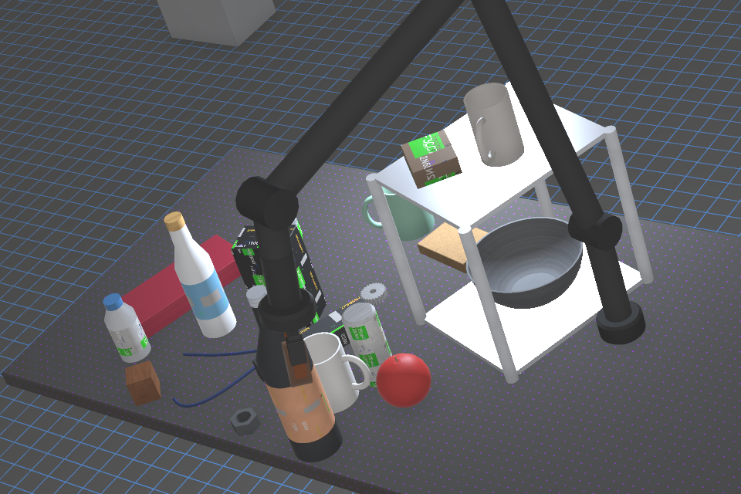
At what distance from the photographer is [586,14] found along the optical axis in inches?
206.55

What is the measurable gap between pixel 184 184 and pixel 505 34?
8.806 ft

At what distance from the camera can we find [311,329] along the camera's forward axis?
3078 mm

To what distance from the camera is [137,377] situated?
309.2 cm

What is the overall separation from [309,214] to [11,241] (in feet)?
6.385

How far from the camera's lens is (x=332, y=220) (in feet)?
11.058

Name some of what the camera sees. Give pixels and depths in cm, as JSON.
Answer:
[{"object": "mug", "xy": [494, 124], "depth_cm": 279.2}]

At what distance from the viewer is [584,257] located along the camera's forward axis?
10.078 ft

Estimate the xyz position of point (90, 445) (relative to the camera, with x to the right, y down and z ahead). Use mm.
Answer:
(-632, 449, 4368)

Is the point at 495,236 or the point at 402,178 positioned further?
the point at 495,236

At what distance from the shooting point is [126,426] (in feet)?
14.391

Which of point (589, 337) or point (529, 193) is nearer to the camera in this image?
point (589, 337)

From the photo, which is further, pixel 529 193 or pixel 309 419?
pixel 529 193

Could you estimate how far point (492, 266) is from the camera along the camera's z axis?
307.0 cm

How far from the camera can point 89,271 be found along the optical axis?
493.6cm

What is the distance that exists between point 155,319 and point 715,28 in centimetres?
227.2

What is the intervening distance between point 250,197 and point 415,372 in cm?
61.7

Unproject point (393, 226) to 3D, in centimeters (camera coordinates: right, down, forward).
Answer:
(3.5, -3.1, 295.7)
